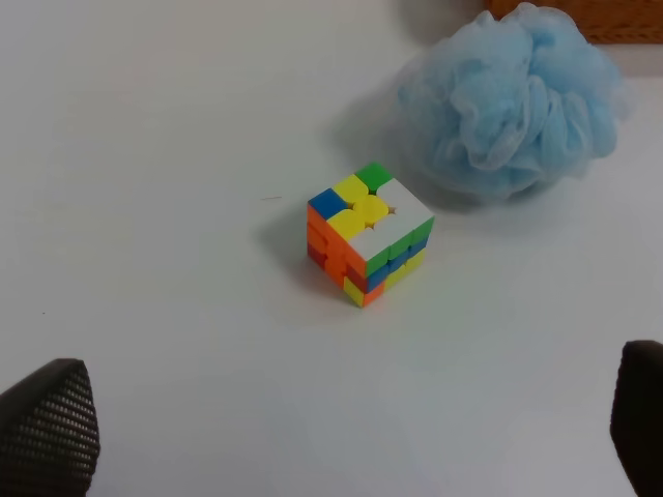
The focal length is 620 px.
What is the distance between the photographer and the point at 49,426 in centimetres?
10.4

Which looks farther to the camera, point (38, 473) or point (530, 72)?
point (530, 72)

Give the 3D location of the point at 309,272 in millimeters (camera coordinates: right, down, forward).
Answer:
(-11, 11, 330)

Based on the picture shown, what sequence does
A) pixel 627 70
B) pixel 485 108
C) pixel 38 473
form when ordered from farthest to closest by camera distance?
1. pixel 627 70
2. pixel 485 108
3. pixel 38 473

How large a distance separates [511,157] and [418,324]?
0.093m

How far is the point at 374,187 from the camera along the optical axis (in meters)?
0.296

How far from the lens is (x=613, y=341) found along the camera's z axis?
1.003 ft

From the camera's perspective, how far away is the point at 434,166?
0.337 m

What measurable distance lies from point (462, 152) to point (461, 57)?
0.160 ft

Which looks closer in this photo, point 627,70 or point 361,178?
point 361,178

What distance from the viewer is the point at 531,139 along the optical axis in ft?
0.985

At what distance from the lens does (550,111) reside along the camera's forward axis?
296mm

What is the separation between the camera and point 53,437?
0.345ft

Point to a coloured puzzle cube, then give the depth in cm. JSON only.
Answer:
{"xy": [365, 233], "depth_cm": 28.5}

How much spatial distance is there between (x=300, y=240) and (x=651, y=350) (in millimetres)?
245

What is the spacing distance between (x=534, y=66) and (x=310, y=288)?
0.155 meters

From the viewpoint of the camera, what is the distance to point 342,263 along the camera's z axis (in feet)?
0.988

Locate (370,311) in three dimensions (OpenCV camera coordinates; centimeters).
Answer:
(2.1, 3.0, 31.6)
